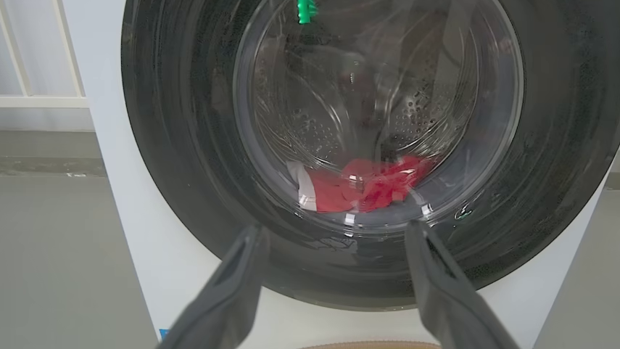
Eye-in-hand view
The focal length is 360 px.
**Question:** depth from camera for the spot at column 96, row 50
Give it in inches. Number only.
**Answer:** 12.9

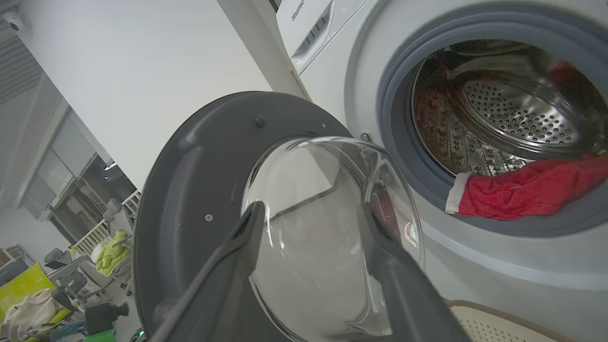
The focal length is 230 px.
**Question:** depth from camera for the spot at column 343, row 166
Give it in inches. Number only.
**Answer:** 11.3

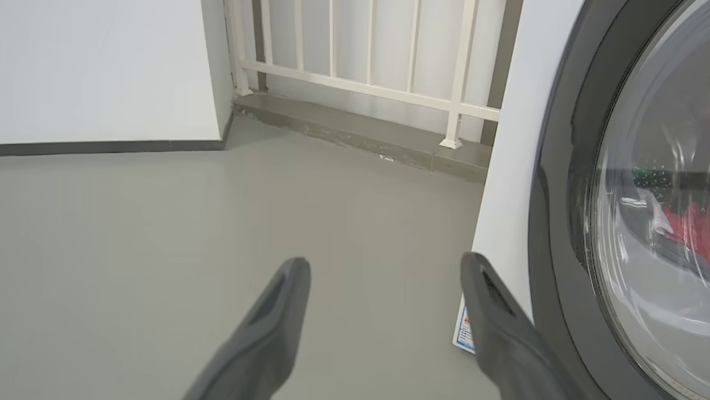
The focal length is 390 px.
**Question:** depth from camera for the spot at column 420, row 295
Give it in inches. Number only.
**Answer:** 30.8

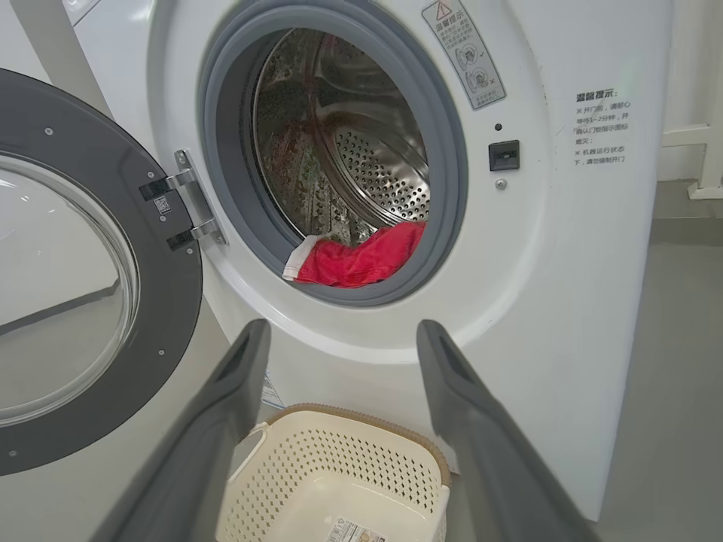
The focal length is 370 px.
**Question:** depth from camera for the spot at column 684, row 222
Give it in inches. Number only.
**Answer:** 29.8

